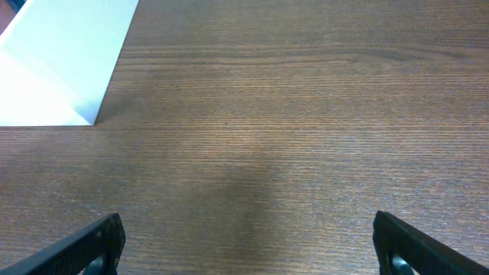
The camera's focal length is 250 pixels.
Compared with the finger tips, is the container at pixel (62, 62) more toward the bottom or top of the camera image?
top
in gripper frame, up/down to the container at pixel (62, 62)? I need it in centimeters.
up 4.5
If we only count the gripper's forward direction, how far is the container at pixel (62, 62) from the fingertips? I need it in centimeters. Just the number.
12.0
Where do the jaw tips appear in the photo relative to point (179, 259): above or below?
above
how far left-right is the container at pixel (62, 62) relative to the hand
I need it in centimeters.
left 13.8
